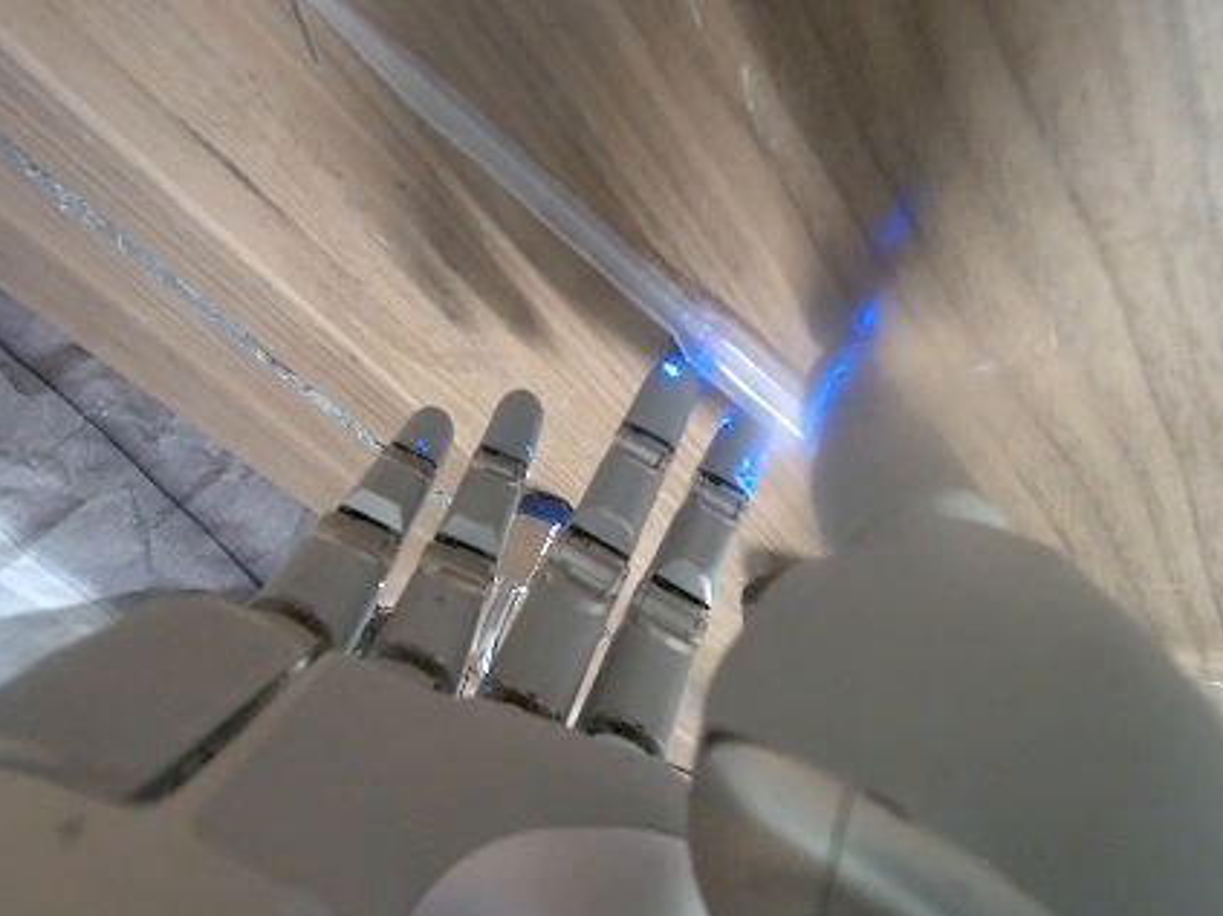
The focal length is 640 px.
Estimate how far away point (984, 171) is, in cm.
9.7
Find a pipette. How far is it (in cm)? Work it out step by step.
Pixel: (738, 365)
Edge pixels: (356, 52), (801, 415)
Apparent size = √((801 − 356)² + (415 − 52)²) = 574 px
True size ≈ 12.1 cm
Distance = focal length × true size ÷ apparent size = 640 × 12.1 ÷ 574 = 13.5 cm
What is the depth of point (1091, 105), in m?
0.085
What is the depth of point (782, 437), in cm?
16.1
